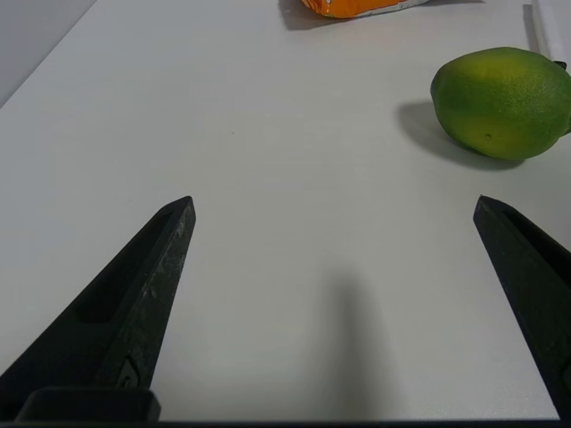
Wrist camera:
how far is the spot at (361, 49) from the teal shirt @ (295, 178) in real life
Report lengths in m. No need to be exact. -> Not visible.
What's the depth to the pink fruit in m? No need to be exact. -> Not visible.
